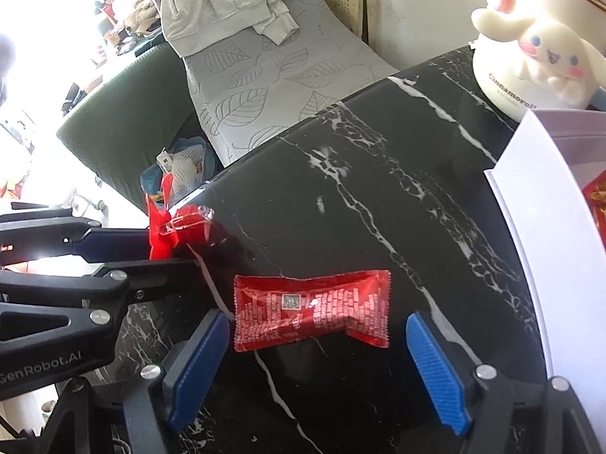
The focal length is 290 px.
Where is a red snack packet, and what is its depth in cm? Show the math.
Pixel: (312, 310)
Edge pixels: (234, 312), (389, 308)
Apparent size = sqrt((389 - 234)**2 + (312 - 308)**2) = 155 px
Real size ~ 7.1 cm
Distance from the camera = focal length * real size / apparent size = 290 * 7.1 / 155 = 13.3 cm
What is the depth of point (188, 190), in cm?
73.4
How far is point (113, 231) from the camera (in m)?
0.117
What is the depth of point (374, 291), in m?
0.122
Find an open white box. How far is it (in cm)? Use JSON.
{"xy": [546, 213], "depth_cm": 9.8}
